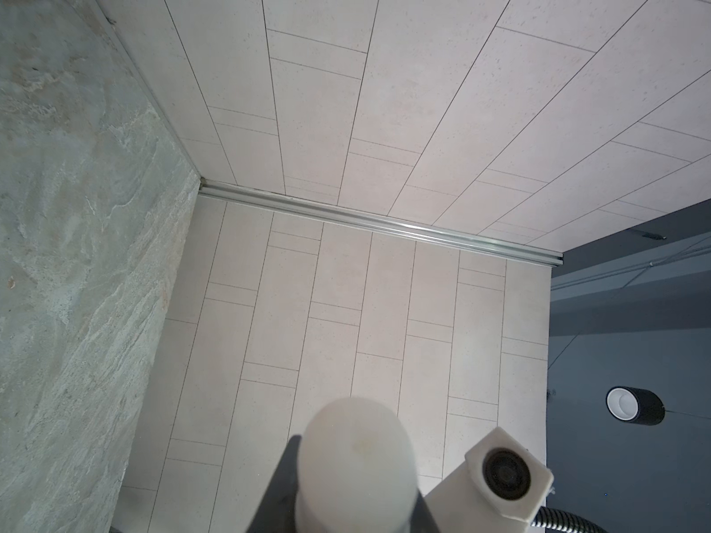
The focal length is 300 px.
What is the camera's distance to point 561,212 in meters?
0.660

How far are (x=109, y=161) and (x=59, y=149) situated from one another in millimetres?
77

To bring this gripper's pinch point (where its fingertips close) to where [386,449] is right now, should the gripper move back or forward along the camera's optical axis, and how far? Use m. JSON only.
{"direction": "back", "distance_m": 0.032}

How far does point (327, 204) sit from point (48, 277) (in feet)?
1.824

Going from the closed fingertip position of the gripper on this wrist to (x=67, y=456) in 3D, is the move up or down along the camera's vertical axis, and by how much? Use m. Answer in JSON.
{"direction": "down", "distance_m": 0.194}

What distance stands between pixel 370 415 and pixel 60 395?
1.653 feet

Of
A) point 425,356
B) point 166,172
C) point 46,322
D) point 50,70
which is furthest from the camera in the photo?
point 425,356

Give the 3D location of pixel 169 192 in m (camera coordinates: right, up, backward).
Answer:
(-0.360, 0.133, -0.557)

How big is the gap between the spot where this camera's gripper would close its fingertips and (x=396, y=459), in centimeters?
4.3

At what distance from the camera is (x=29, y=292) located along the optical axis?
0.300 metres

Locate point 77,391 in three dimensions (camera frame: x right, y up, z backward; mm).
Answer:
(-393, -165, -385)

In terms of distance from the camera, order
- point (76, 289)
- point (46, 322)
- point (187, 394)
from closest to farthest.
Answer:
point (46, 322) → point (76, 289) → point (187, 394)

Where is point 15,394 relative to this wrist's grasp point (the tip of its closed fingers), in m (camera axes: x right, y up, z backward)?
(-0.366, -0.074, -0.202)

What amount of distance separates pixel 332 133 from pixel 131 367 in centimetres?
53.3

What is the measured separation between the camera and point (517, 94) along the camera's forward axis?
1.394 feet

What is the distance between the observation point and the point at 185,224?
636mm

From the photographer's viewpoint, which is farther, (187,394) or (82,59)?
(187,394)

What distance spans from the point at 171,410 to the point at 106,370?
241mm

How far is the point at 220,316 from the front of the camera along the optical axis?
2.264ft

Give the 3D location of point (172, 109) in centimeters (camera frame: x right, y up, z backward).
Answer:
(-33.1, 26.2, -52.8)

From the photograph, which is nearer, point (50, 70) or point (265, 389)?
point (50, 70)

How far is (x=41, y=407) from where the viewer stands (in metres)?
0.327

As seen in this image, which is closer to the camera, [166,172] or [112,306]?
[112,306]

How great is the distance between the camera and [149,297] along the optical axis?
0.538 metres

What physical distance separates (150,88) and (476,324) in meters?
0.836

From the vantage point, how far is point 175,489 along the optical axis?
59.2cm

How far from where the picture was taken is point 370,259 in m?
0.786
